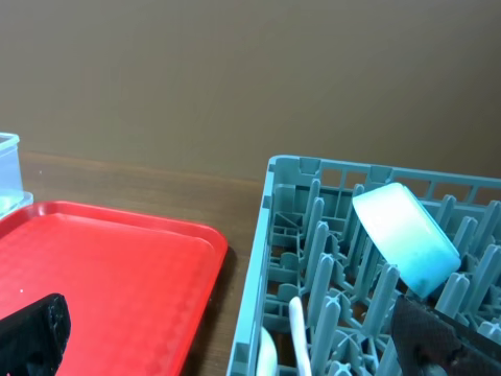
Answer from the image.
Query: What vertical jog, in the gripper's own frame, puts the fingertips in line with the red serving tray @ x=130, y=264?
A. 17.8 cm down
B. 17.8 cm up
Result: A. 17.8 cm down
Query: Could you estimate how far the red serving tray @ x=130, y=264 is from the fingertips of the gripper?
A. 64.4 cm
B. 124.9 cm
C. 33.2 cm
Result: C. 33.2 cm
